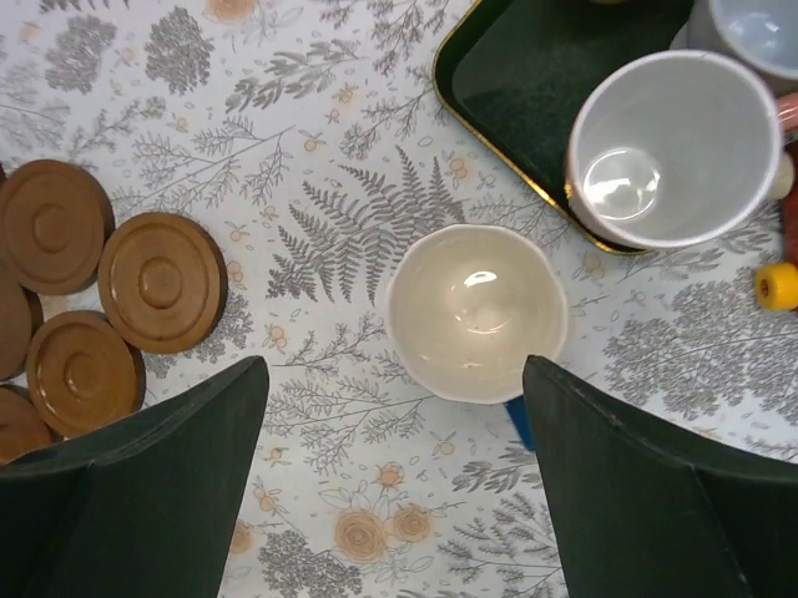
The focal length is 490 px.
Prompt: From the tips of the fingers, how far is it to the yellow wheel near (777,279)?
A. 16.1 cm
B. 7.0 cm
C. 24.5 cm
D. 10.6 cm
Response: C.

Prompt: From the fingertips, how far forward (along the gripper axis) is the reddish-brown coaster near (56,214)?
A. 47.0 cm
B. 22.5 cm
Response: B.

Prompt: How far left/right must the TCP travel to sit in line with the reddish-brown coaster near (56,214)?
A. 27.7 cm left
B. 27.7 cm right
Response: A.

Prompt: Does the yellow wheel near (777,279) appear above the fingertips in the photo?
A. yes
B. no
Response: A.

